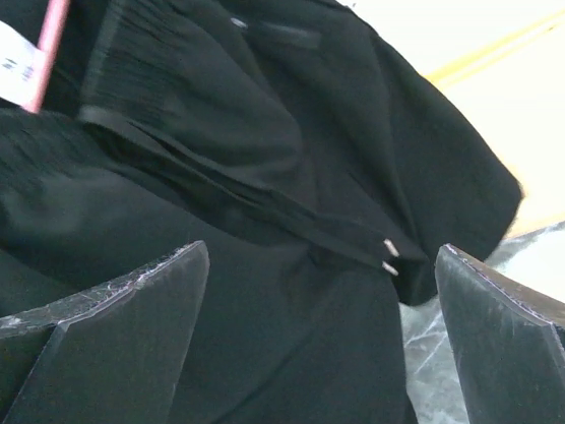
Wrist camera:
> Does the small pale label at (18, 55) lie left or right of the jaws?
left
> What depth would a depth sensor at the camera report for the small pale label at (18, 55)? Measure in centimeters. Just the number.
19.8
